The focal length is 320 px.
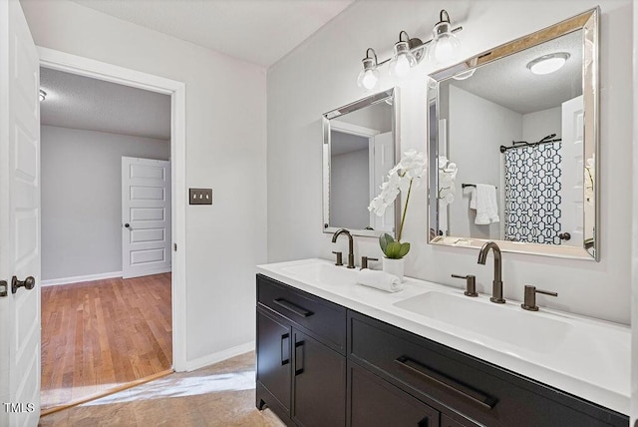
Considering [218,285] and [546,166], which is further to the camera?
[218,285]

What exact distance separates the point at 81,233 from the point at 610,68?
6.18 meters

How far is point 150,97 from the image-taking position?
3.59 meters

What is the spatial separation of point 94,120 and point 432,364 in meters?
5.26

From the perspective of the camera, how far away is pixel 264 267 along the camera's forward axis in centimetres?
183

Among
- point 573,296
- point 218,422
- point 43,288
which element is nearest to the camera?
point 573,296

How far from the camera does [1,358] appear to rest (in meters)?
1.14

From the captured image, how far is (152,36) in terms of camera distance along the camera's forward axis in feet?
7.18

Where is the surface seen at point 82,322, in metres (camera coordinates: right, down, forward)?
(-2.44, 1.13, 3.27)

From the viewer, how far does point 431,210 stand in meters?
1.50

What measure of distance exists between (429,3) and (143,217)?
5379 millimetres

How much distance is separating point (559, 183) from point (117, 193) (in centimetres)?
593

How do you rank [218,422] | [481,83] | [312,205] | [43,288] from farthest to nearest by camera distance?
[43,288], [312,205], [218,422], [481,83]

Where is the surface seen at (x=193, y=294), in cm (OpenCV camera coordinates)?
(-94, 61, 238)

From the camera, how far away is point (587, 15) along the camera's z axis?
1.04 meters

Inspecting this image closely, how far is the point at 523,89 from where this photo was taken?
1248 millimetres

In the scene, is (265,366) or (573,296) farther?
(265,366)

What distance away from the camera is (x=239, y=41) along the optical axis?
2334 millimetres

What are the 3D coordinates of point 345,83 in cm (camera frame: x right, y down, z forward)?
(17, -82, 200)

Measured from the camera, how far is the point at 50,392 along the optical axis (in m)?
2.03

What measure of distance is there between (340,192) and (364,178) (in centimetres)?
21

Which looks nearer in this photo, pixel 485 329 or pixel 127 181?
pixel 485 329

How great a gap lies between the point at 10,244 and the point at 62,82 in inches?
109
